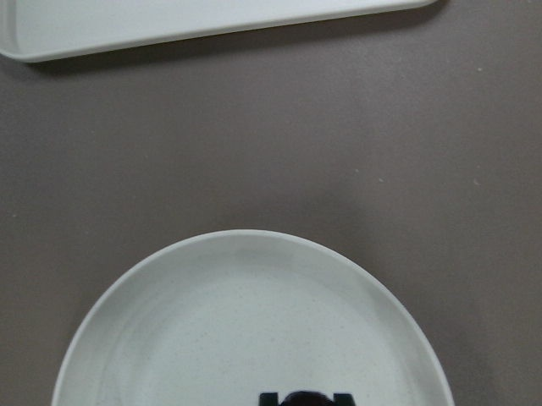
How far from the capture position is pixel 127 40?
0.811 ft

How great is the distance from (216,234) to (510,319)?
0.16 meters

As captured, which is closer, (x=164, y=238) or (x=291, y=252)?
(x=291, y=252)

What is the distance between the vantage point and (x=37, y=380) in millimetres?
227

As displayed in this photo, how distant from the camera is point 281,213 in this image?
22.8 cm

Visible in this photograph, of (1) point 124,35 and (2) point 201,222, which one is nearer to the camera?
(2) point 201,222

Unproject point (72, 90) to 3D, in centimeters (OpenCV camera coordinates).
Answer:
(-12.9, -7.2, 25.3)

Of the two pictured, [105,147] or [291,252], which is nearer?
[291,252]

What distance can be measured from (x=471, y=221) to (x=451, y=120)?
0.194ft

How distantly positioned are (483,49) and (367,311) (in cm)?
16.9

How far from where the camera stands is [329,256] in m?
0.20

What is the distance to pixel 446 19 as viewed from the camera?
0.777 feet

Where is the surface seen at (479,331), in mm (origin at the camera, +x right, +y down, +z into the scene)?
(111, 70, 208)

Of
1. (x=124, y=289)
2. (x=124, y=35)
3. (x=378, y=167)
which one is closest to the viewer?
(x=124, y=289)

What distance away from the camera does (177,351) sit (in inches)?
8.51

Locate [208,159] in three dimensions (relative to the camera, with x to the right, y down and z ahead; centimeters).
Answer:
(-3.8, -2.6, 23.7)

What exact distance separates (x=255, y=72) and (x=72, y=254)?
157 mm

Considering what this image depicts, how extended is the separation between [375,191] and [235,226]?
0.08 meters

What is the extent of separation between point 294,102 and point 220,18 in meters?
0.07

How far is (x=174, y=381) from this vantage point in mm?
214

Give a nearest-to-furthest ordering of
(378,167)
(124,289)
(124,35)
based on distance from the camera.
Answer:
(124,289) → (378,167) → (124,35)

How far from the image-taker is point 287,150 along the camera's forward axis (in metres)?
0.23

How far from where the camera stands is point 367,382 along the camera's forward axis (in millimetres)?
204
